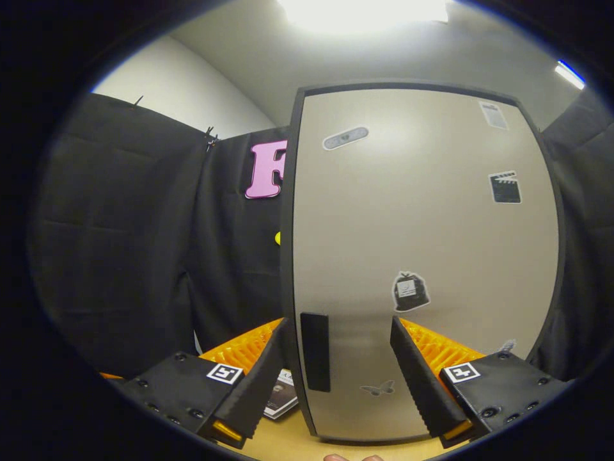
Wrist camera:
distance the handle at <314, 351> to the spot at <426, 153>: 0.290 metres
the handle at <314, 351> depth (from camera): 0.204 metres
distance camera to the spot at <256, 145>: 0.931 metres
